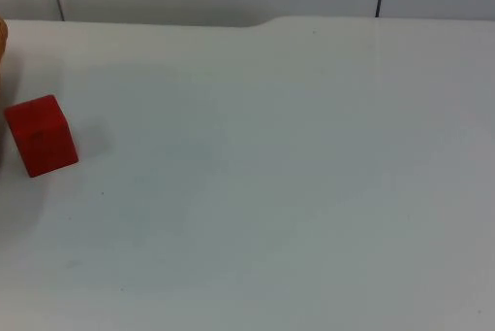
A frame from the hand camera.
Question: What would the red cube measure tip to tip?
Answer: About 0.066 m.

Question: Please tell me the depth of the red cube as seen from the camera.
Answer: Around 0.541 m.

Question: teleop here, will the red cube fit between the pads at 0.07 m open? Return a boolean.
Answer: True

